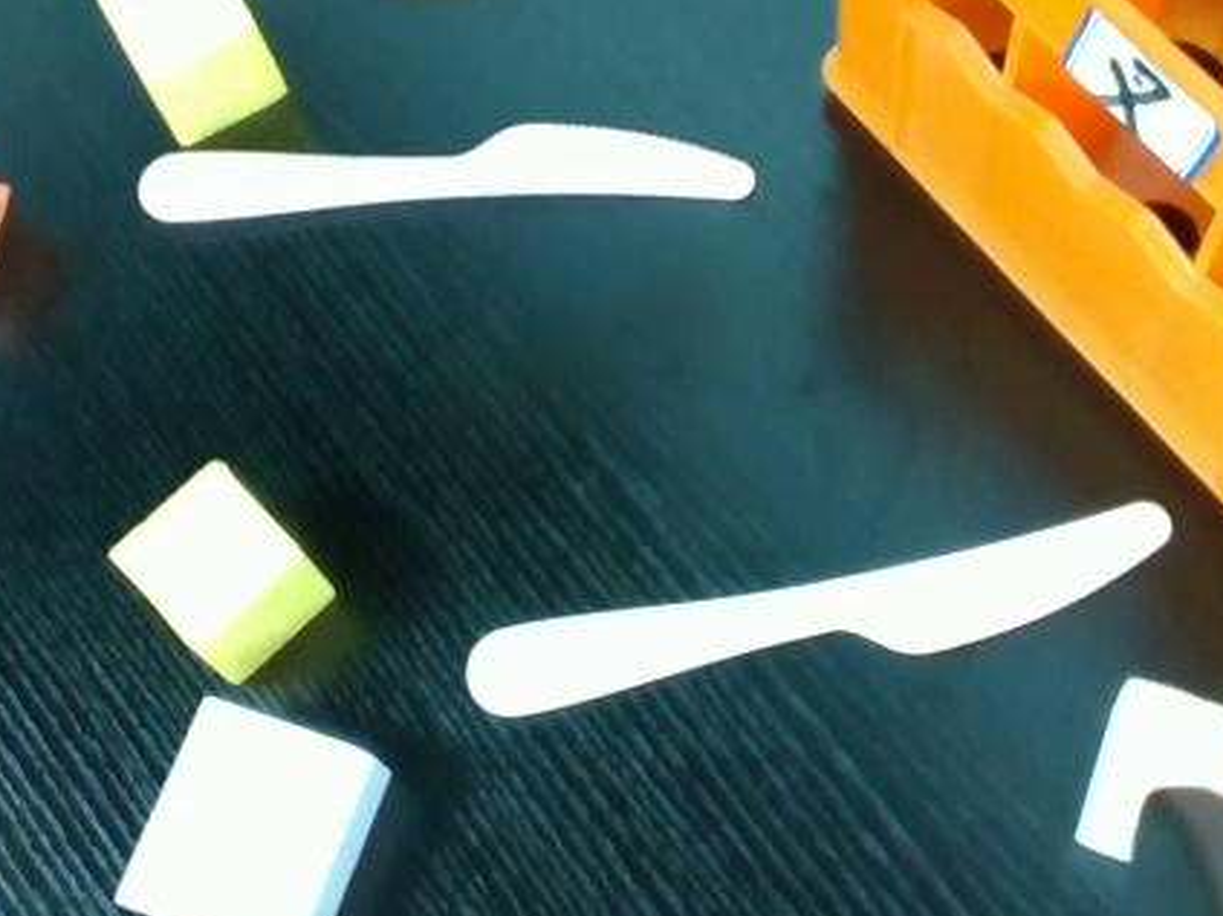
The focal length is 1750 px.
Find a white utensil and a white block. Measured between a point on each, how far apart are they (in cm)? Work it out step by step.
White utensil: pixel (926, 608), depth ≈ 42.7 cm
White block: pixel (247, 856), depth ≈ 39.9 cm
Gap in the image plane ≈ 16.9 cm
Depth gap = 42.7 - 39.9 = 2.8 cm
Distance = √(gap in the image plane² + depth gap²) = √(16.9² + 2.8²) = 17.1 cm
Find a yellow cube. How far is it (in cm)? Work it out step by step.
Position in the image: (226, 579)
Edges: (162, 507), (284, 642)
Size in the image = √((284 - 162)² + (642 - 507)²) = 182 px
Real size ≈ 4.5 cm
Distance from the camera = focal length · real size / size in the image = 1750 · 4.5 / 182 = 43.3 cm
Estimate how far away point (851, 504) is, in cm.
44.0
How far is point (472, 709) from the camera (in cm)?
42.9
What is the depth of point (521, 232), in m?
0.48
